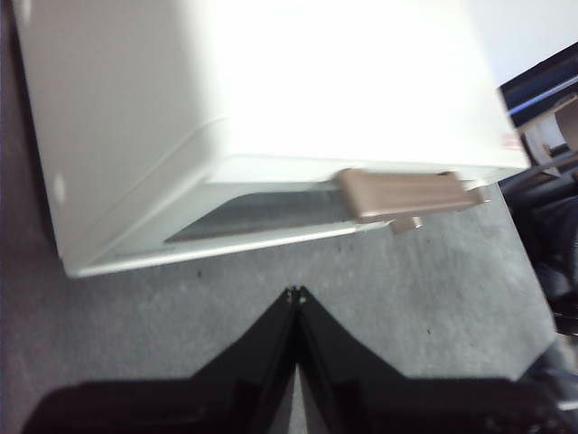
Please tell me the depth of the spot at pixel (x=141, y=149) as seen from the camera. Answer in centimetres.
16.9

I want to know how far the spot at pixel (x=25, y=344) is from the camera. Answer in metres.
0.247

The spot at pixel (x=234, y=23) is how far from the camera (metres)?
0.153

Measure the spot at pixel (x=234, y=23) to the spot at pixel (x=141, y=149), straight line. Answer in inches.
2.4

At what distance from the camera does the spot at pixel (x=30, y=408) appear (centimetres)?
23.8

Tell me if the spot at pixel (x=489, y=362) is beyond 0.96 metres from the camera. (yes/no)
no

